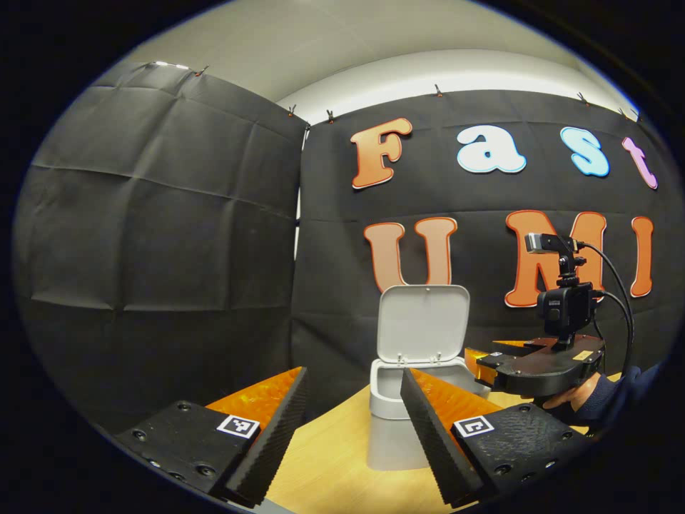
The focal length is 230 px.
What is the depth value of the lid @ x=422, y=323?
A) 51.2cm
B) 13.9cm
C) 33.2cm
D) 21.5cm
A) 51.2cm
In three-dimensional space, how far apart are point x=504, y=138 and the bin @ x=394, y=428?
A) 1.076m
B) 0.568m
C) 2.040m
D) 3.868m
A) 1.076m
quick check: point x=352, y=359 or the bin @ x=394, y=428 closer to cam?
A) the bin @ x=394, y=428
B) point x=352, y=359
A) the bin @ x=394, y=428
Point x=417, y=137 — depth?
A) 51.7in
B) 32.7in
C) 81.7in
B) 32.7in
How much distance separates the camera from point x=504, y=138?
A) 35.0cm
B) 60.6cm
B) 60.6cm
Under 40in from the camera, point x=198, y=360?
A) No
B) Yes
B) Yes
